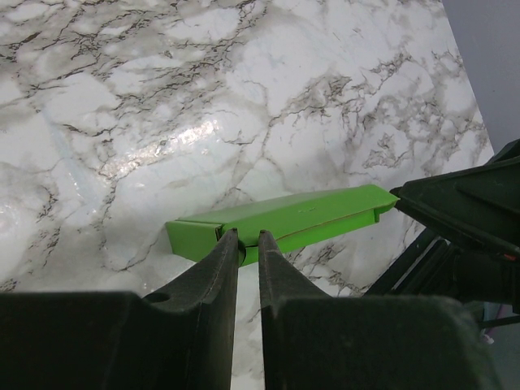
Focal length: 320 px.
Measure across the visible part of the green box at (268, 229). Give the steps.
Physical span ≈ 15.6 cm
Edge pixels: (172, 250), (394, 203)
Span in pixels = √((394 − 172)² + (250 − 203)²) = 227 px
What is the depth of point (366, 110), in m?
0.364
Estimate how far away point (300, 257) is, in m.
0.287
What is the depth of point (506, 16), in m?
0.492
